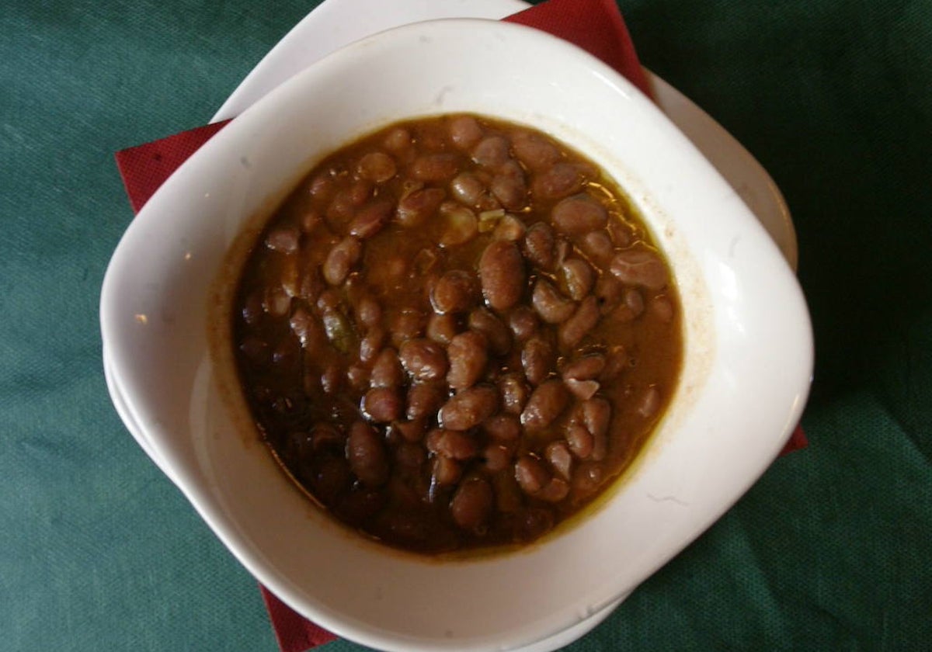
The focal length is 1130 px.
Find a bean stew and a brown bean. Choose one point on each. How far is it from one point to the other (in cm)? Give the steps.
Bean stew: at (456, 334), depth: about 30.7 cm
Brown bean: at (502, 274), depth: about 30.6 cm
Offset across the image: about 2.1 cm
Depth offset = 30.7 - 30.6 = 0.1 cm
Distance = sqrt(offset across the image^2 + depth offset^2) = sqrt(2.1^2 + 0.1^2) = 2.1 cm
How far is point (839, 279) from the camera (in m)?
0.339
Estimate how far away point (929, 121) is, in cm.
34.4
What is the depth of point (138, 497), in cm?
34.4
